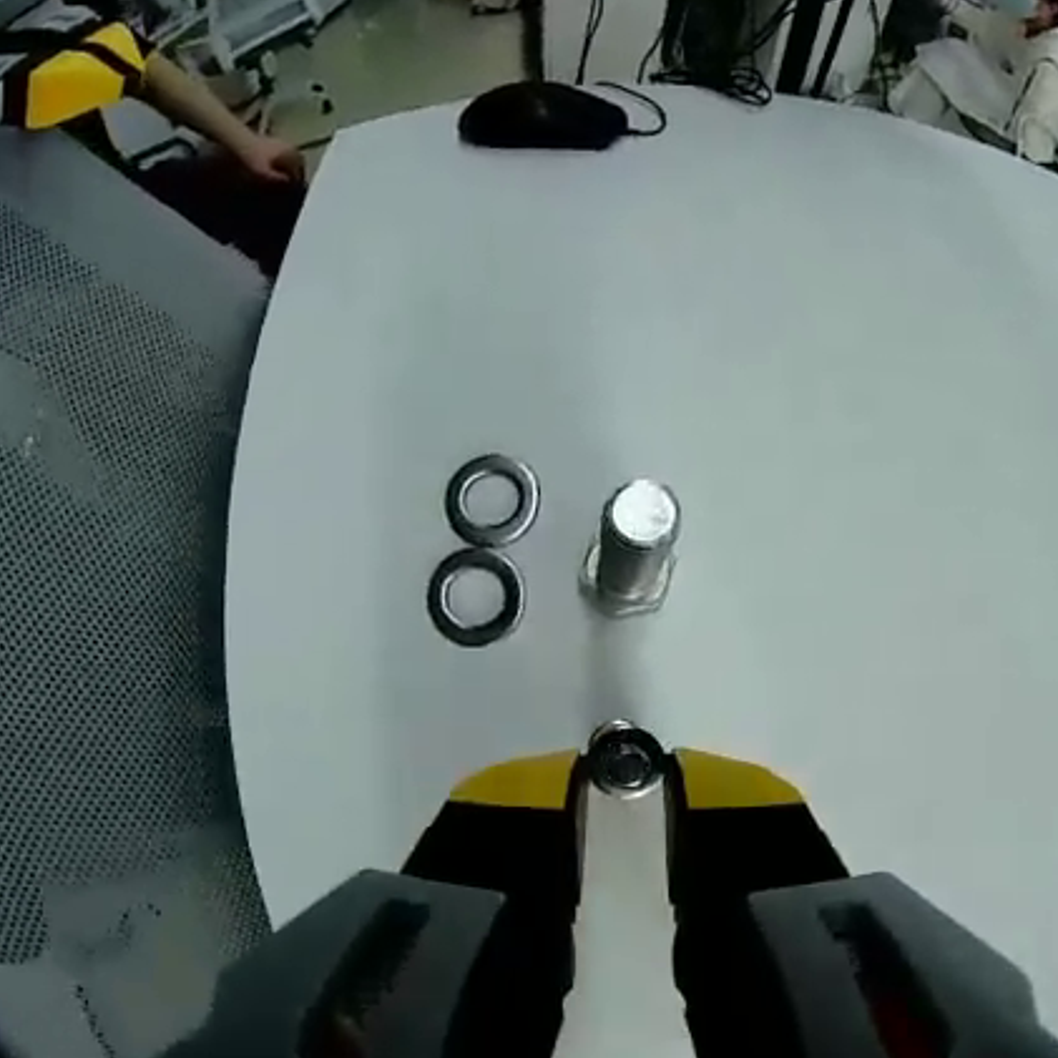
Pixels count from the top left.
1. 85 mm wide hole, the washer located at (496, 463) pass or not
Yes
